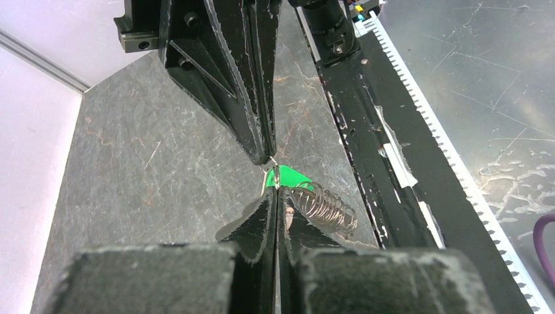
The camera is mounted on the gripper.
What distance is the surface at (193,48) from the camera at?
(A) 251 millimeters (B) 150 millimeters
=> B
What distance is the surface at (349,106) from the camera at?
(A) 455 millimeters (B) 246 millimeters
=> A
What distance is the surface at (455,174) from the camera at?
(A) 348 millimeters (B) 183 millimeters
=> A
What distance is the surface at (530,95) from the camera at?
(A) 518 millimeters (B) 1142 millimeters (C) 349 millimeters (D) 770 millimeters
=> C
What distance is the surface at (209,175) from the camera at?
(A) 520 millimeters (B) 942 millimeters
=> A
